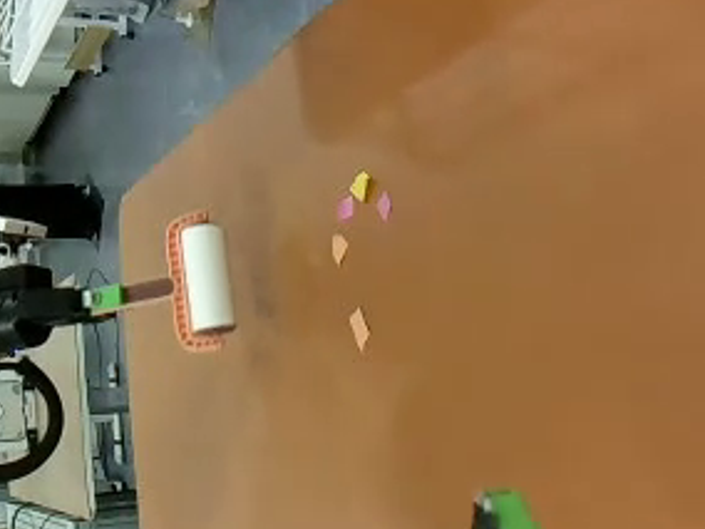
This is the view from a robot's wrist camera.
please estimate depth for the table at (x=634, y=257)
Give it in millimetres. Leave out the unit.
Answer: 531
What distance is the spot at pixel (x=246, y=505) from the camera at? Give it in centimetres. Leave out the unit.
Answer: 105.2
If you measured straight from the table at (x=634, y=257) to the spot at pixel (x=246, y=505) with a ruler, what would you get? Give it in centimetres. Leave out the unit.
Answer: 66.9
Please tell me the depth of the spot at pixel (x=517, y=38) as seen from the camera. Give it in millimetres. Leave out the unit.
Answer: 629
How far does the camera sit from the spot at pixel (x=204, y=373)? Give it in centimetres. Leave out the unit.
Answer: 107.3
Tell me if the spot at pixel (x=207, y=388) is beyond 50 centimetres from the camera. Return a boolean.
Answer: True
